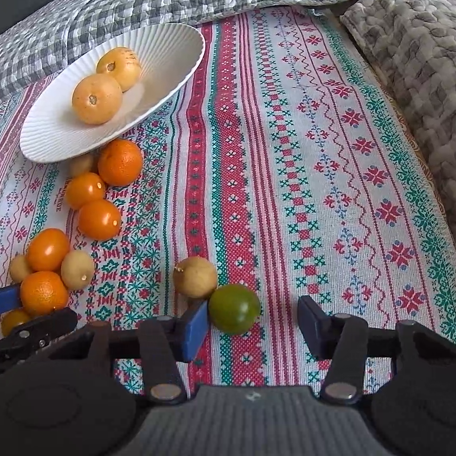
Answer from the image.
What's the minimum gripper opening that fits around the glossy green fruit seen at (233, 306)? Round it. Answer: 0.03 m
Determine whether the red-and-green patterned cloth seen at (282, 169) or the ribbed white ceramic plate seen at (169, 52) is closer to the camera. Answer: the red-and-green patterned cloth
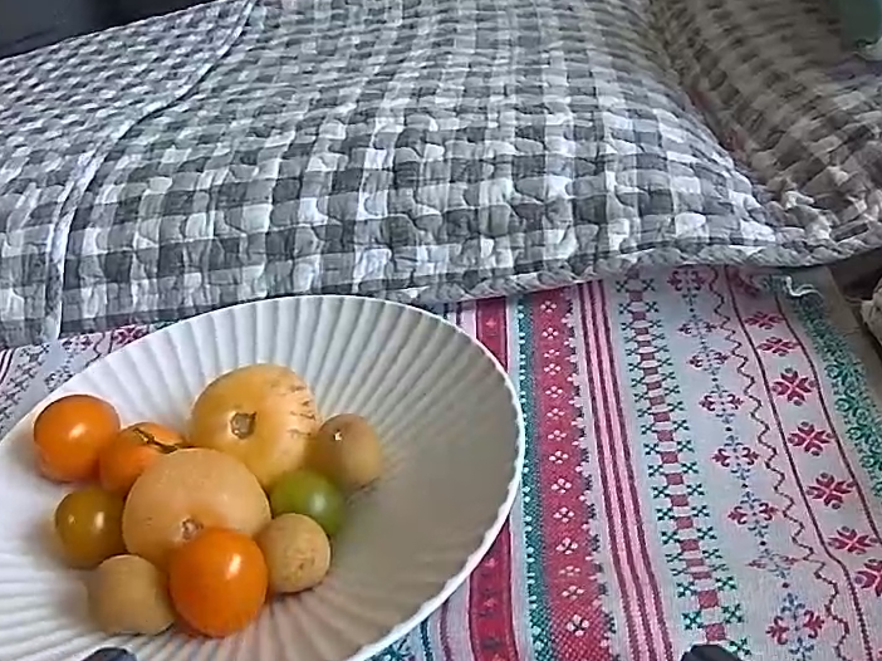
What's the minimum gripper opening that fits around the orange tomato seen at (216, 578)? Round it. Answer: 0.03 m
Determine whether the white plate seen at (405, 368) or the orange tomato seen at (216, 578) is closer to the camera. Answer: the orange tomato
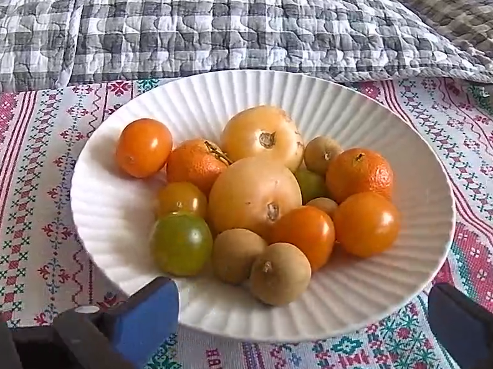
What's the minimum gripper opening that fits around the green tomato seen at (180, 241)? Round it. Answer: 0.03 m
Determine whether the orange tomato seen at (142, 149) or the green tomato seen at (180, 241) is closer to the camera. Answer: the green tomato
